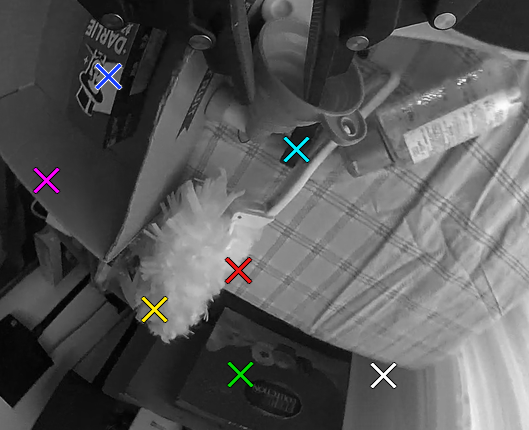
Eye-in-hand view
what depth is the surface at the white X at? around 16.8 inches
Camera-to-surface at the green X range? around 19.2 inches
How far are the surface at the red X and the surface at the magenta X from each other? around 7.6 inches
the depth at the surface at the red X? around 10.8 inches
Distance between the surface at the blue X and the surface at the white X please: around 22.0 inches
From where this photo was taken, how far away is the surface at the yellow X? around 9.5 inches
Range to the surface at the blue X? around 6.3 inches
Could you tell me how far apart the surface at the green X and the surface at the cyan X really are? around 18.7 inches
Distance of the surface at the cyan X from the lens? around 6.5 inches
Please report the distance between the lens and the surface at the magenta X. around 7.4 inches
